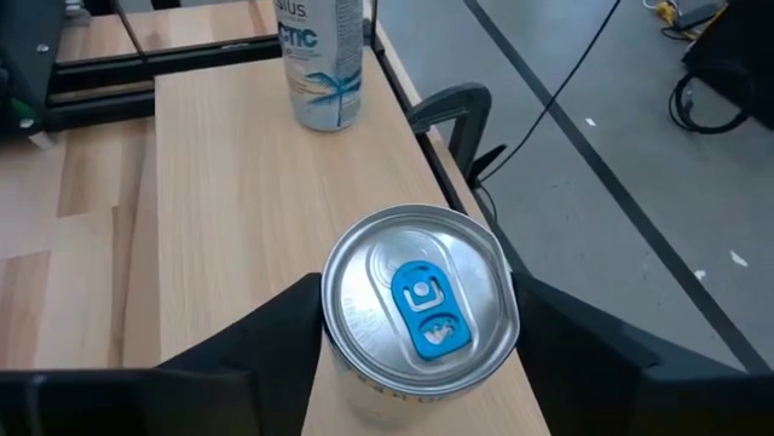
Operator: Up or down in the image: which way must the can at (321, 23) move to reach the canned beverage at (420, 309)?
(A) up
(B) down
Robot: (B) down
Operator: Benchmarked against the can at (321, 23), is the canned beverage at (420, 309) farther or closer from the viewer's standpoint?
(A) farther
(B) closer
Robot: (B) closer
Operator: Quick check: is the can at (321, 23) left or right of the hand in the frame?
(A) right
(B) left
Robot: (B) left
